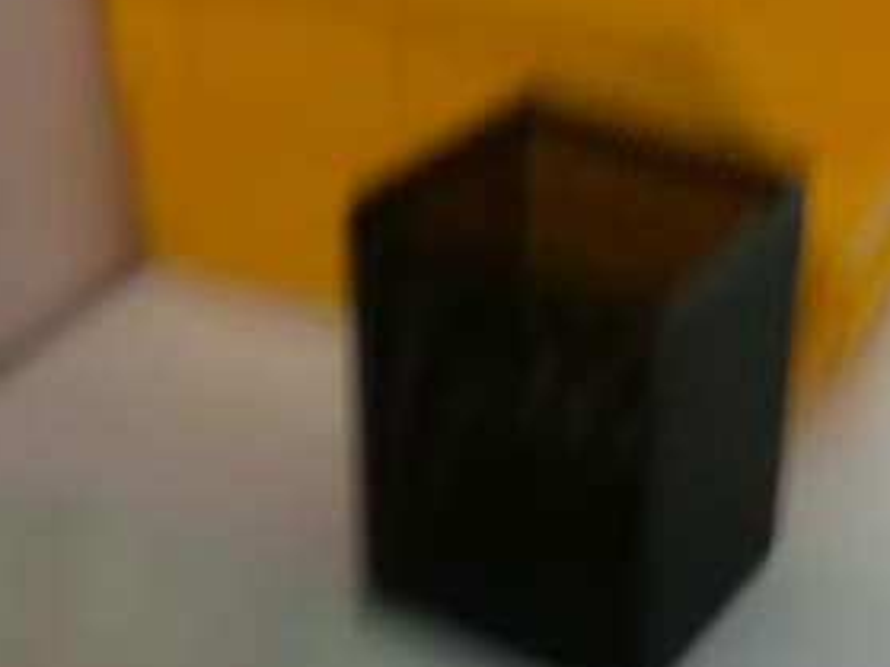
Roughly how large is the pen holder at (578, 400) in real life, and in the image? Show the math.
Real size ≈ 12.1 cm
Opposite edges: (536, 665), (587, 115)
Size in pixels = sqrt((587 - 536)^2 + (665 - 115)^2) = 552 px
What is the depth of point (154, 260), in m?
0.57
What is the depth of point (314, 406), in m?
0.52
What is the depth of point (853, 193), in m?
0.59
